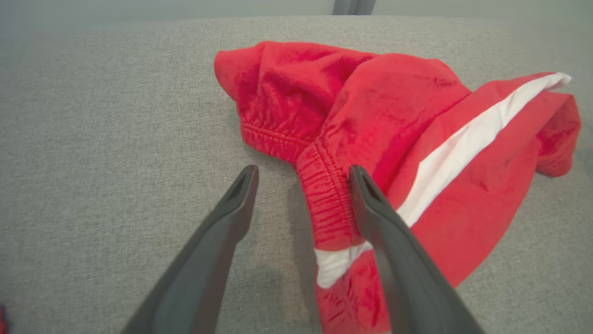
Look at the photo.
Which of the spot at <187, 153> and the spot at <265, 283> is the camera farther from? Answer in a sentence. Of the spot at <187, 153> and the spot at <265, 283>, the more remote from the camera is the spot at <187, 153>.
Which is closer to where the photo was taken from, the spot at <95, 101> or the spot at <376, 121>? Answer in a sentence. Between the spot at <95, 101> and the spot at <376, 121>, the one more in the foreground is the spot at <376, 121>.
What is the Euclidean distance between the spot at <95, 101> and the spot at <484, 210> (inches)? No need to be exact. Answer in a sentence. Between the spot at <95, 101> and the spot at <484, 210>, the distance is 13 inches.
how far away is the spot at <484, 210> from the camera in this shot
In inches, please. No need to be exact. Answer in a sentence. In camera coordinates, the spot at <484, 210> has a depth of 6 inches.
